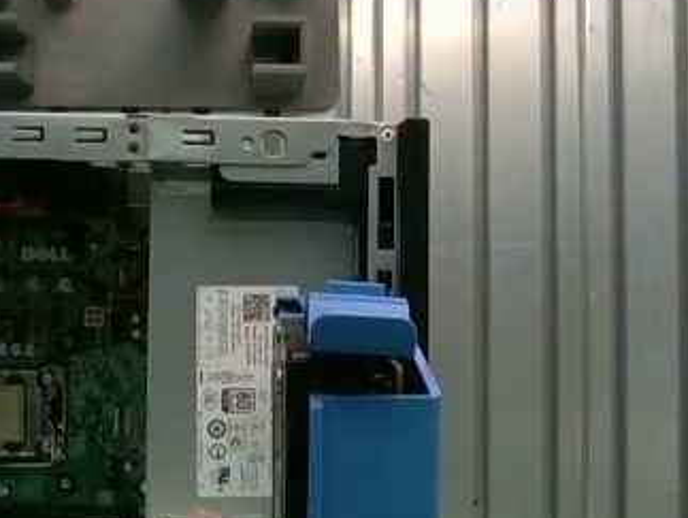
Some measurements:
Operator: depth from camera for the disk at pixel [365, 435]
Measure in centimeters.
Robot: Around 12.5 cm
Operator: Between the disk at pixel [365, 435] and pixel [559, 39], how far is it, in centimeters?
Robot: Around 41.7 cm
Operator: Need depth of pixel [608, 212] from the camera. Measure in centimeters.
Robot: Around 49.4 cm
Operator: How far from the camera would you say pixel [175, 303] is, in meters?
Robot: Around 0.308 m
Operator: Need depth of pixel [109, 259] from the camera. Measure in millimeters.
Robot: Around 440 mm
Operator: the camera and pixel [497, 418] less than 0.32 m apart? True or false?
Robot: False
